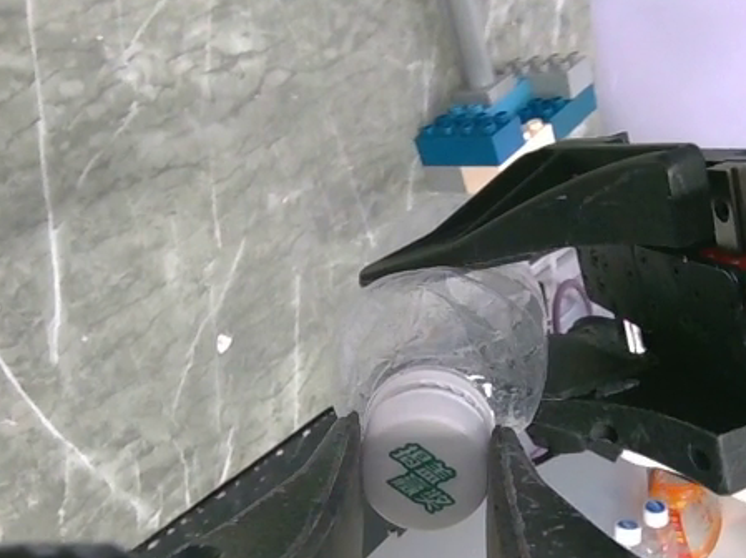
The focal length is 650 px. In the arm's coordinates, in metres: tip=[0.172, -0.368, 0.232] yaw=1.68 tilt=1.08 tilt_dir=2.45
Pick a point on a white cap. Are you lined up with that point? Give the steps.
White cap: pixel (427, 420)
Spot straight below the gripper: (435, 431)
Offset right in the image: about -0.010 m
Offset up in the image: about 0.006 m
Image right, in the arm's axes = (cos(yaw), sin(yaw)) = (cos(1.68), sin(1.68)) = (-0.109, 0.994)
Image up, in the arm's axes = (-sin(yaw), cos(yaw)) = (-0.994, -0.109)
Move = offset right * image right + offset up * image up = -0.010 * (-0.109, 0.994) + 0.006 * (-0.994, -0.109) = (-0.005, -0.011) m
Target = tip + move = (0.172, -0.368) + (-0.005, -0.011) = (0.167, -0.379) m
Distance to move = sqrt((-0.005)^2 + (-0.011)^2) = 0.012 m
Lined up (within 0.02 m)? 0.012 < 0.02, so yes
